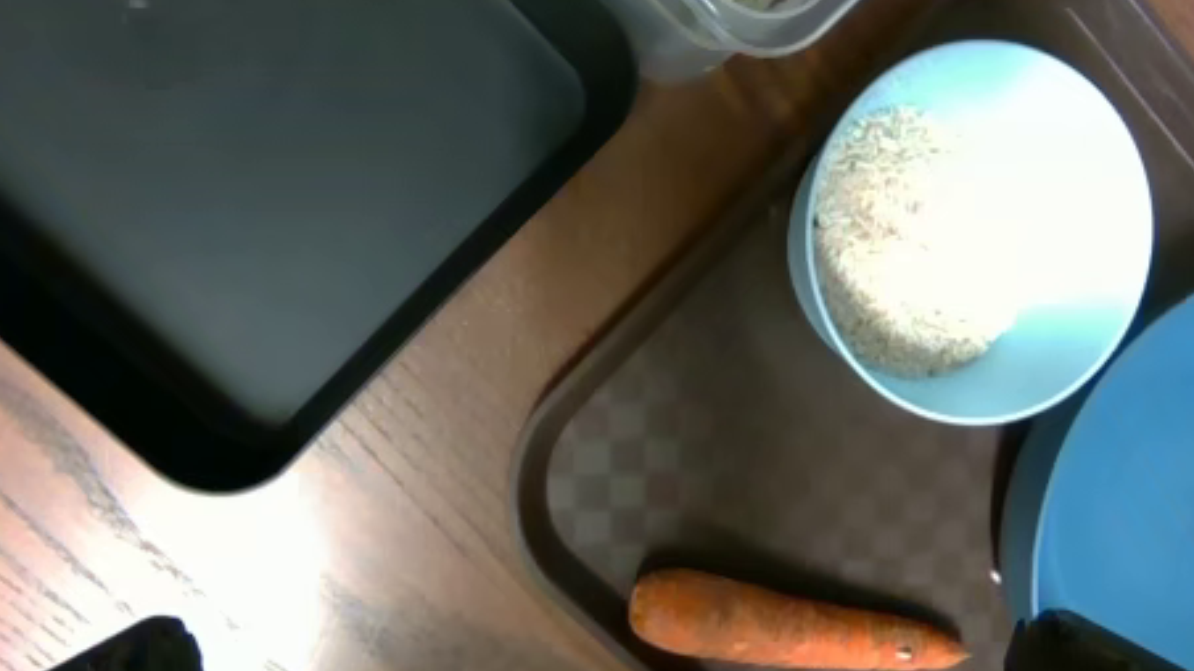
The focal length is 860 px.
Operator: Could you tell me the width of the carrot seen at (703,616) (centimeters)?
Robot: 2.3cm
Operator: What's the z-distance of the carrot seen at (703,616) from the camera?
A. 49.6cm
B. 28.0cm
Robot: B.
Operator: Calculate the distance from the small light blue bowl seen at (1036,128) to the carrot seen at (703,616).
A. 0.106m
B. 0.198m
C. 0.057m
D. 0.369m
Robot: B.
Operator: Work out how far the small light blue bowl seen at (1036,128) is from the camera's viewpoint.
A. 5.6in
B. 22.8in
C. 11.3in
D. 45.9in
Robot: C.
